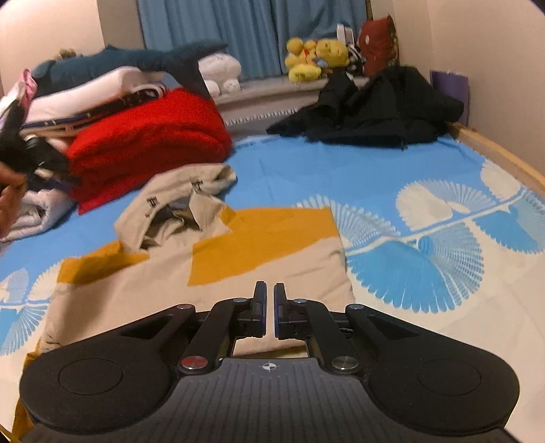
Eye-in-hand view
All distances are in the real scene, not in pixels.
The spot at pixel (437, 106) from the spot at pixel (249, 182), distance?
Around 26.3 inches, point to point.
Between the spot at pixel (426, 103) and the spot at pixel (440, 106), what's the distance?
Best guess: 2.0 inches.
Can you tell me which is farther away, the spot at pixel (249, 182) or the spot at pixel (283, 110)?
That would be the spot at pixel (283, 110).
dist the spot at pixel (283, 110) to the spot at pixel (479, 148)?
Just about 35.4 inches.
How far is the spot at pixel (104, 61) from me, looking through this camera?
24.5 inches, roughly.
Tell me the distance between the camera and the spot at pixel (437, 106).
Depth: 25.0 inches.
